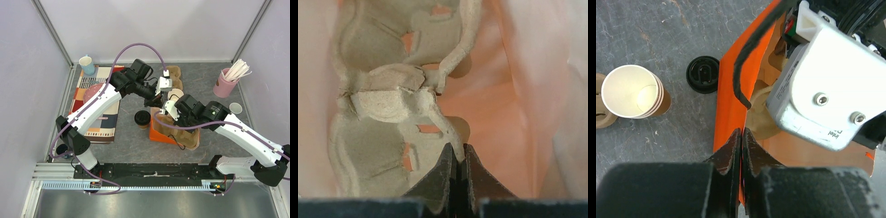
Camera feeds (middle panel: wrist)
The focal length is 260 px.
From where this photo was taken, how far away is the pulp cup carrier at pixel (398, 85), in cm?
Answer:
approximately 13.2 centimetres
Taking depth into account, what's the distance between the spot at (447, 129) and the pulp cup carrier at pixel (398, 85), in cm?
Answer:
approximately 3.3 centimetres
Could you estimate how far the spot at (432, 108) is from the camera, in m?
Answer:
approximately 0.125 metres
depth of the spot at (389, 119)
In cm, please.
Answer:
approximately 13.9 centimetres
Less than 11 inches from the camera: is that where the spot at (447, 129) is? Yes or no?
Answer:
yes
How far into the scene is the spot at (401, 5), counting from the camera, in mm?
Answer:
approximately 185 millimetres
